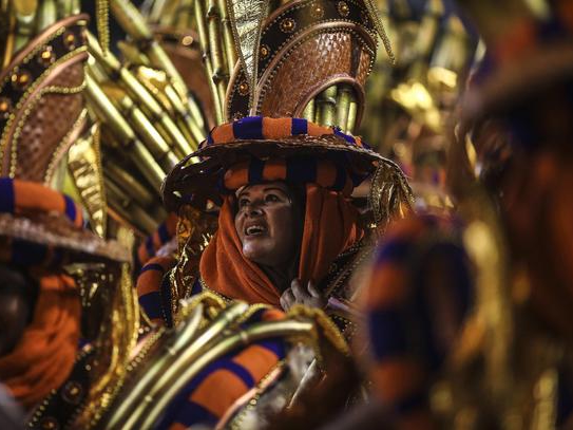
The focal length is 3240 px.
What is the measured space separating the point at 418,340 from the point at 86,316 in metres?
2.01

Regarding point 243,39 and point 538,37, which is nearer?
point 538,37

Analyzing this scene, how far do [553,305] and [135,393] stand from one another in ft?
5.95

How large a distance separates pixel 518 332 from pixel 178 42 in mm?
7981

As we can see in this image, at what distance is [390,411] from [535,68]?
417 mm

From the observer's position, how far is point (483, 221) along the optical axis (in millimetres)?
3432

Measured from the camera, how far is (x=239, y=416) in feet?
16.4

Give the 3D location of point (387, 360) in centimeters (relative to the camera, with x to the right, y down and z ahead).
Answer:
(11, 16, 346)

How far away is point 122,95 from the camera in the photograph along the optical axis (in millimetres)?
10099

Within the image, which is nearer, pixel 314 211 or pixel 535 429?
pixel 535 429

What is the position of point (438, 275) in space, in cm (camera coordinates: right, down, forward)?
(16, 7, 351)

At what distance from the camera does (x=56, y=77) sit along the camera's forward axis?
22.4 feet

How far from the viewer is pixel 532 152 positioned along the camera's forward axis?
342cm

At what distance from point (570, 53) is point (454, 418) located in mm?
398

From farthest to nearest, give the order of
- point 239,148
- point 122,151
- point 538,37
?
point 122,151, point 239,148, point 538,37

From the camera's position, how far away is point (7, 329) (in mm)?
5097

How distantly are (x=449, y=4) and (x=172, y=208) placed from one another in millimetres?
6673

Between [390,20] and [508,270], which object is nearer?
[508,270]

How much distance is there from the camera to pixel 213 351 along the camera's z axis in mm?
5293

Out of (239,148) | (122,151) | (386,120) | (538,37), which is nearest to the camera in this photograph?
(538,37)

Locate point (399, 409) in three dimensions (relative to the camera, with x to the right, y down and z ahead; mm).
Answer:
(118, 204, 3395)

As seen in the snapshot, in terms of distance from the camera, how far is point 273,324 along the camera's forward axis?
5.41 m

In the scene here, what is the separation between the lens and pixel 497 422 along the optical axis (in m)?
3.36
